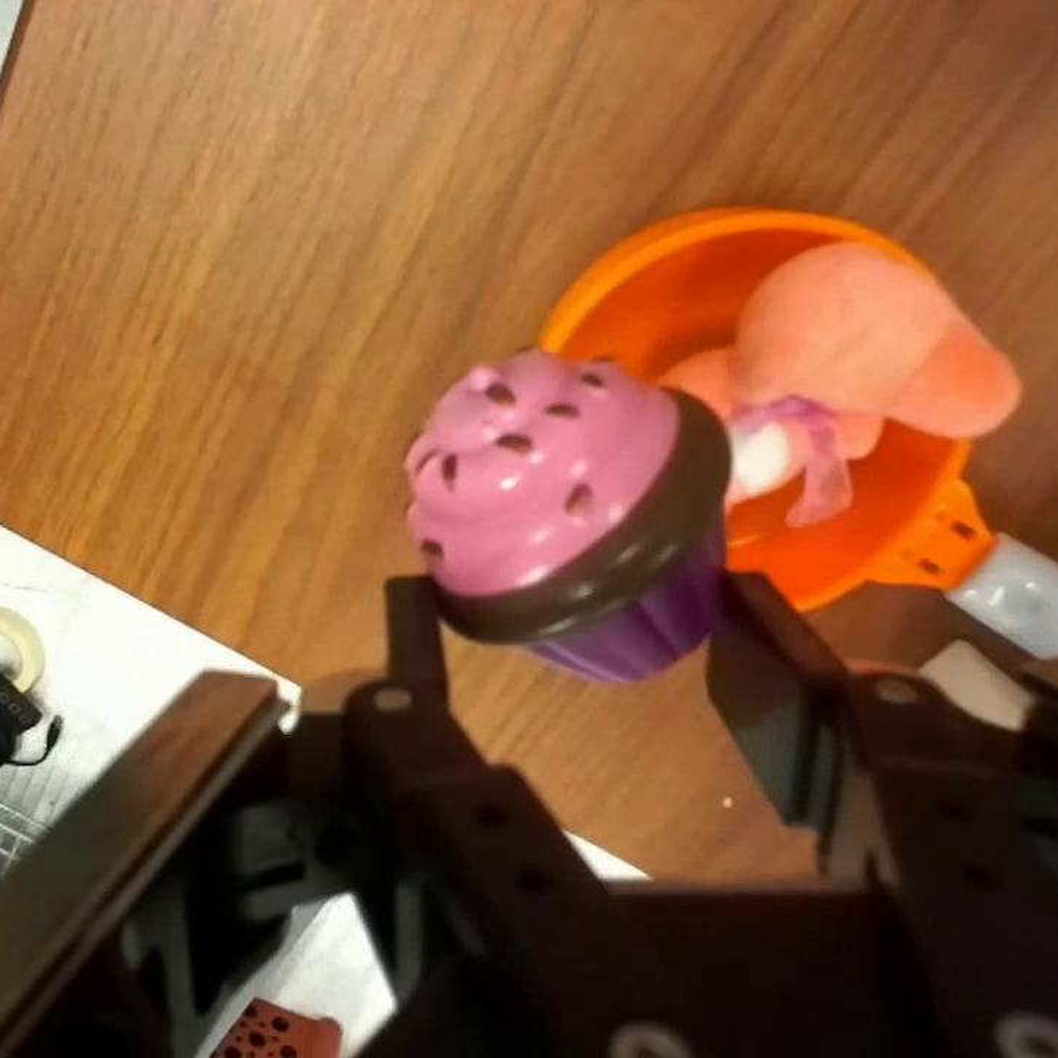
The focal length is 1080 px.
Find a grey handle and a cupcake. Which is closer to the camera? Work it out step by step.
Grey handle: pixel (1052, 612), depth ≈ 22.5 cm
Cupcake: pixel (569, 460), depth ≈ 15.0 cm
Comparison: 15.0 < 22.5
Closer: cupcake
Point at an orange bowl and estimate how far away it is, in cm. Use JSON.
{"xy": [648, 310], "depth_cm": 22.3}
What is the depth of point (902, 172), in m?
0.216
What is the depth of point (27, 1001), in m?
0.079
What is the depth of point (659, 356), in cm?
23.3
